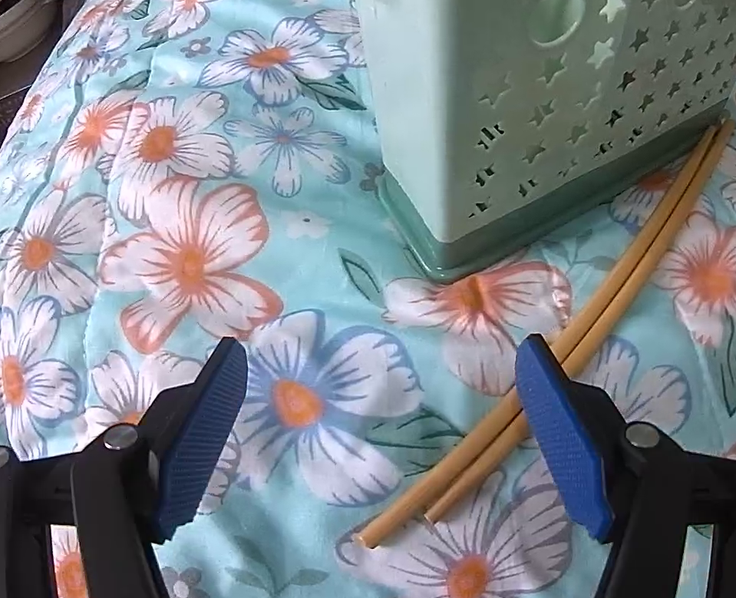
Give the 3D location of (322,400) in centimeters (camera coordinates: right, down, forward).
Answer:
(-1.4, 3.2, 14.7)

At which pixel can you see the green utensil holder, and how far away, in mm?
(562, 60), 99 mm

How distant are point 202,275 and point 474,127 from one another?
0.357 ft

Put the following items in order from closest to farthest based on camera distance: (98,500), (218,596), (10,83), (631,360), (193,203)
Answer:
(98,500)
(218,596)
(631,360)
(193,203)
(10,83)

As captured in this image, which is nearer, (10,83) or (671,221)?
(671,221)

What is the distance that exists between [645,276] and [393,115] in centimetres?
10.8

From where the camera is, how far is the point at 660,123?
0.153 m

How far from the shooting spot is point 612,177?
165 millimetres

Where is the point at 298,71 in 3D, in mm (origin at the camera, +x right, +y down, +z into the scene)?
(-34, -107, 204)

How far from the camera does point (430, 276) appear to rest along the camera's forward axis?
0.163m

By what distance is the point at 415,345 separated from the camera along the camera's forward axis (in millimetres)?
152

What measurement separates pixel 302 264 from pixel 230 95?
0.094m

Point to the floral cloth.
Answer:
(196, 228)

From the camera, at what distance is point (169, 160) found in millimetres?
178

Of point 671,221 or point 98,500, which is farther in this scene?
point 671,221

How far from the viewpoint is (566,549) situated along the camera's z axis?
4.83 inches

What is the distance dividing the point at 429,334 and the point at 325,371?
1.41 inches

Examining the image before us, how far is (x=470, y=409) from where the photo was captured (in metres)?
0.143

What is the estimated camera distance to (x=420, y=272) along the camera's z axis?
0.164m
